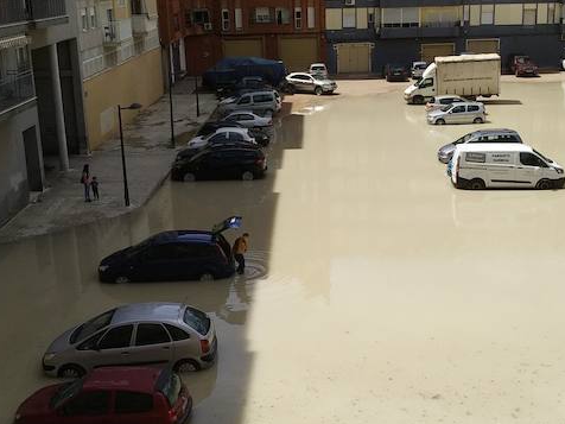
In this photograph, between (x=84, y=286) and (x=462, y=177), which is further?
(x=462, y=177)

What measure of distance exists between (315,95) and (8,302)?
129 feet

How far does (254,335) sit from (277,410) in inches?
131

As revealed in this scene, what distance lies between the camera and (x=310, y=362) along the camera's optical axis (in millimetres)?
16036

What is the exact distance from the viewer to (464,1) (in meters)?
65.7

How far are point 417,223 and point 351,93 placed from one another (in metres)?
33.6

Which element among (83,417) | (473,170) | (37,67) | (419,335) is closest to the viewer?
(83,417)

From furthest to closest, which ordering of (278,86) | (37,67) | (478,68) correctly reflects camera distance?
(278,86) > (478,68) > (37,67)

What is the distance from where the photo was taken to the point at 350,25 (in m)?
67.0

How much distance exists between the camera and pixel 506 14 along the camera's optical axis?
6612 cm

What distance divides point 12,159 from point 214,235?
32.6 ft

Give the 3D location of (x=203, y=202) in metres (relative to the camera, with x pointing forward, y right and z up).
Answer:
(29.07, -2.74, 0.33)

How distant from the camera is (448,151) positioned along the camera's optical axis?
3304 centimetres

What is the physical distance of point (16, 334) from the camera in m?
18.2

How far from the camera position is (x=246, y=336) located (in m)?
17.4

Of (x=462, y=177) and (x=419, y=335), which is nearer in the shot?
(x=419, y=335)

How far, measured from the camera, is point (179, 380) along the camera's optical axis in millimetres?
14014

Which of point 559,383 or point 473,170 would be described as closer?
point 559,383

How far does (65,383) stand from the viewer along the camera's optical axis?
14257mm

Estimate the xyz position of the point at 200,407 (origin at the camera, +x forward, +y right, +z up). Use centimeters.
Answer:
(1459, -144, -344)

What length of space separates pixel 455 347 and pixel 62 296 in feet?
32.0

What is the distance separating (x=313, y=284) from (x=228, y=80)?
39.1m

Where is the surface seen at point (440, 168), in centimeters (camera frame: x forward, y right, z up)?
(3258, 630, 175)
